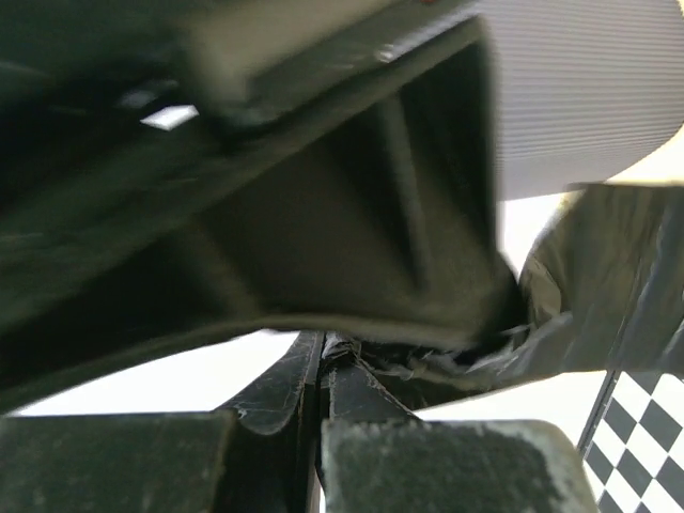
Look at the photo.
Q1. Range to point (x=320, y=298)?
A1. about 7.7 cm

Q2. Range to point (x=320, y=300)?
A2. about 7.8 cm

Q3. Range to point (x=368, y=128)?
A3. about 6.8 cm

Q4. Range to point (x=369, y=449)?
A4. about 3.2 cm

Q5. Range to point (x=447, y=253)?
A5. about 9.2 cm

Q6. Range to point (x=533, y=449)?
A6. about 3.2 cm

